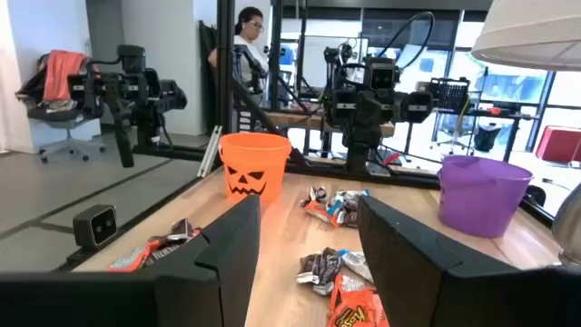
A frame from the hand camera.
- farther target (point (470, 84), point (258, 19)): point (470, 84)
- depth at point (231, 45): 74 cm
- farther target (point (29, 253), point (54, 158)): point (54, 158)
- measured depth of point (440, 69): 453 cm
- point (54, 158) to point (440, 69) straight line: 549 cm
- range to point (161, 42): 423 cm
- true distance point (231, 45) to point (29, 253): 194 cm
